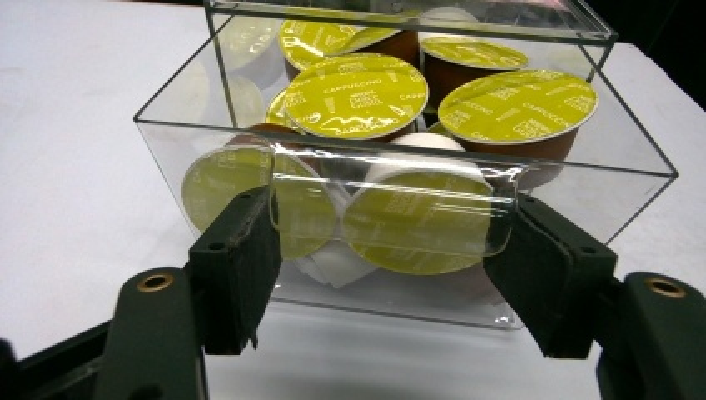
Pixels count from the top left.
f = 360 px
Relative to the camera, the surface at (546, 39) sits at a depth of 5.3 inches.
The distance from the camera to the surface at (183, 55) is 13.8 inches.
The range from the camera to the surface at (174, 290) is 2.5 inches.
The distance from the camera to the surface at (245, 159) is 3.5 inches.
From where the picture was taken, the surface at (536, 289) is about 3.0 inches away.
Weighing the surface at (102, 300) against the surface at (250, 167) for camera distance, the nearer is the surface at (250, 167).
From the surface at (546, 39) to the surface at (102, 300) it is 8.8 inches.
